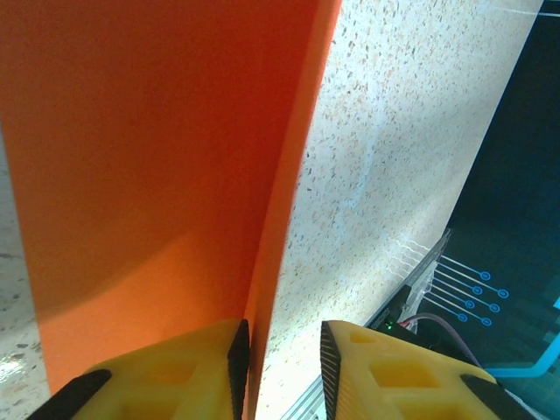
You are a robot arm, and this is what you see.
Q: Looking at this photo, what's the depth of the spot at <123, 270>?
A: 9.8 cm
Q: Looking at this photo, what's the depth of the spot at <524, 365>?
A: 63.9 cm
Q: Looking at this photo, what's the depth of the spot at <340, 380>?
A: 6.7 cm
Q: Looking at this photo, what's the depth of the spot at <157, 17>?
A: 7.7 cm
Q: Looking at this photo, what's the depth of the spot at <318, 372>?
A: 32.2 cm
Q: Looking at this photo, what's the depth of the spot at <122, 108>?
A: 7.9 cm
